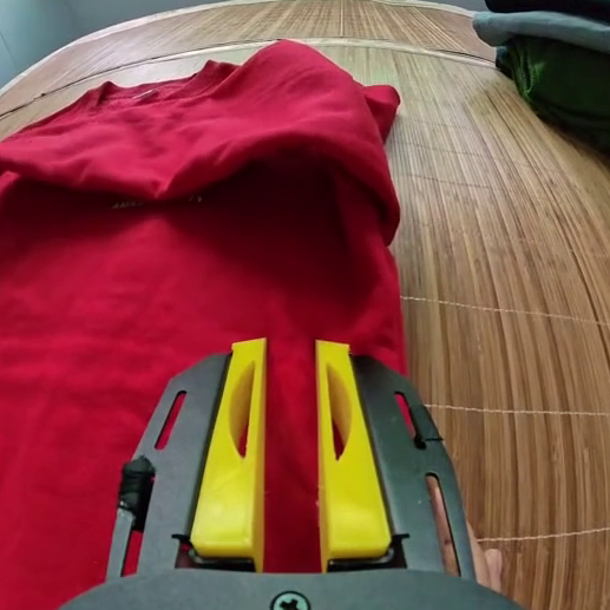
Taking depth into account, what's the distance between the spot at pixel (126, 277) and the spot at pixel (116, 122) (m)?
Just about 0.242 metres.

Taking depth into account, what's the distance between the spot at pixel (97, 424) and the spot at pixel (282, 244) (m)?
Just about 0.145 metres.

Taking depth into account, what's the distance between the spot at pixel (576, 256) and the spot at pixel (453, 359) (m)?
Just about 0.150 metres.

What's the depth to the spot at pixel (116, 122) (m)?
Roughly 0.307 metres.

